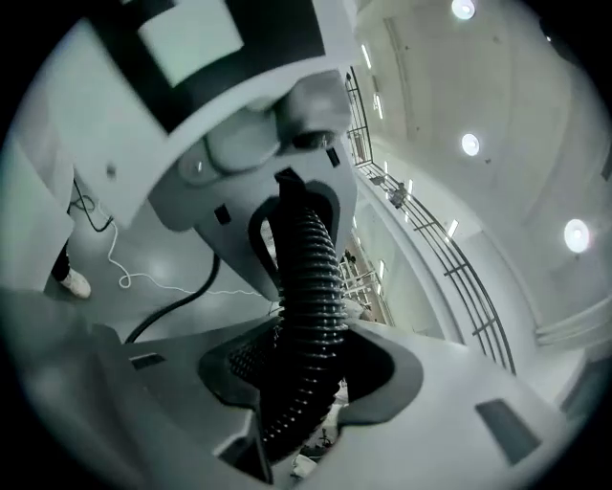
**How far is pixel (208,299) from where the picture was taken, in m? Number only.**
1.04

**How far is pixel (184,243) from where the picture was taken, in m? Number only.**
0.97

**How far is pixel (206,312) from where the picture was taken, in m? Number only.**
0.97

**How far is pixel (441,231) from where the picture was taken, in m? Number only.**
2.84

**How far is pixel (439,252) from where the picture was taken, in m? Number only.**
2.64

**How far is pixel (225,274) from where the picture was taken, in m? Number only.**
1.32

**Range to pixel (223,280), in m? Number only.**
1.27

